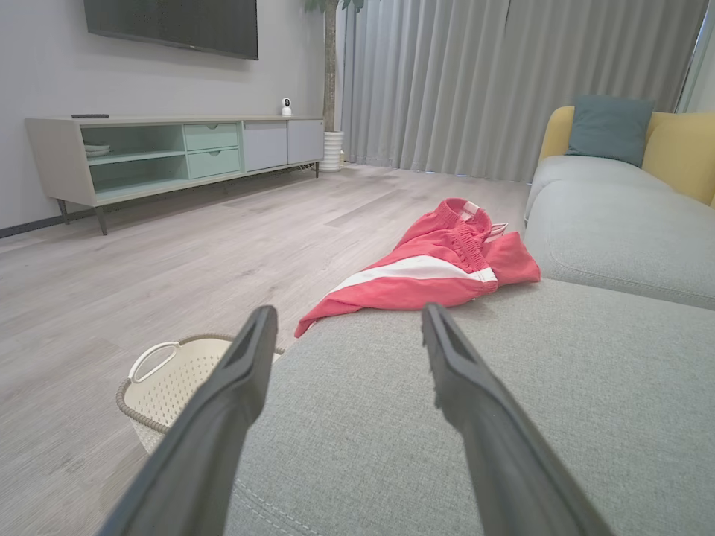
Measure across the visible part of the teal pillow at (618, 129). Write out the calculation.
Actual size ≈ 44.2 cm
Edges: (573, 121), (645, 134)
Apparent size = √((645 − 573)² + (134 − 121)²) = 73 px
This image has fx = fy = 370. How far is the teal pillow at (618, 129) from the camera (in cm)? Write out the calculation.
Depth = focal length × actual size ÷ apparent size = 370 × 44.2 ÷ 73 = 224.0 cm
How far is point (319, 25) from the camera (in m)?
3.267
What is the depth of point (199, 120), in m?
1.978
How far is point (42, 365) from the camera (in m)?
0.862
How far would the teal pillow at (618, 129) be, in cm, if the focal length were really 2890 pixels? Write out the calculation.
Depth = focal length × actual size ÷ apparent size = 2890 × 44.2 ÷ 73 = 1749.8 cm
